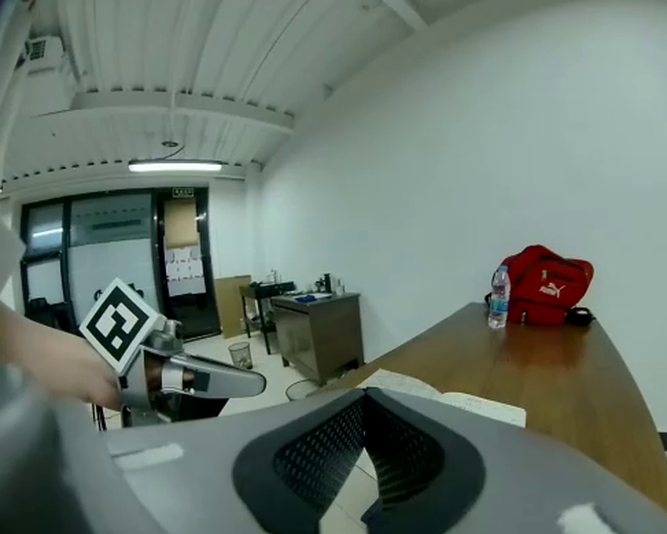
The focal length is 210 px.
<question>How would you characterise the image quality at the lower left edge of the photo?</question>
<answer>The lower left edge appears blurred.</answer>
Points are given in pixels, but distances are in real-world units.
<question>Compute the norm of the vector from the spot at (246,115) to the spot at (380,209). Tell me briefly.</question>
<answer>Just about 1.99 meters.</answer>
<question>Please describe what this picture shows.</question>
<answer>A wide-angle view of a white-walled room shows a gripper in the foreground, a hand holding a device with a black-and-white square marker, and a wooden table bearing a red backpack and a plastic bottle.</answer>
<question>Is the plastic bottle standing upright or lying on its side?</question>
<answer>Standing upright</answer>
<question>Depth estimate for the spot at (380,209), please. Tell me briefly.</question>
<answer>1.42 meters, roughly.</answer>
